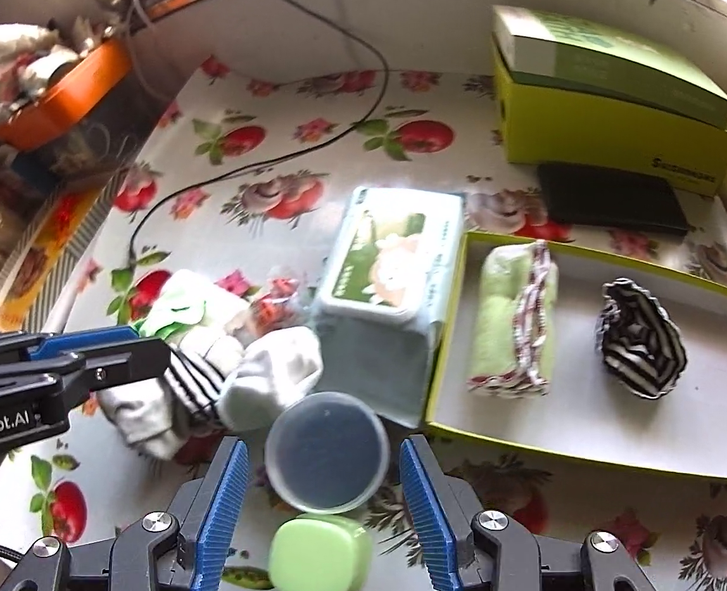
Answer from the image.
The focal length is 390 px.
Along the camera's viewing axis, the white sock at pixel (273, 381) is 0.222 metres out.
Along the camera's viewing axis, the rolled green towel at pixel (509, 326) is 0.236 metres out.
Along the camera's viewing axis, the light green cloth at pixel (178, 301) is 0.310 metres out.
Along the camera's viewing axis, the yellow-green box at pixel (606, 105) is 0.280 metres out.
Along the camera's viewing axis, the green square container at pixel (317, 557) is 0.169 metres out.
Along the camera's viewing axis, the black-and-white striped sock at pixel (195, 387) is 0.246 metres out.
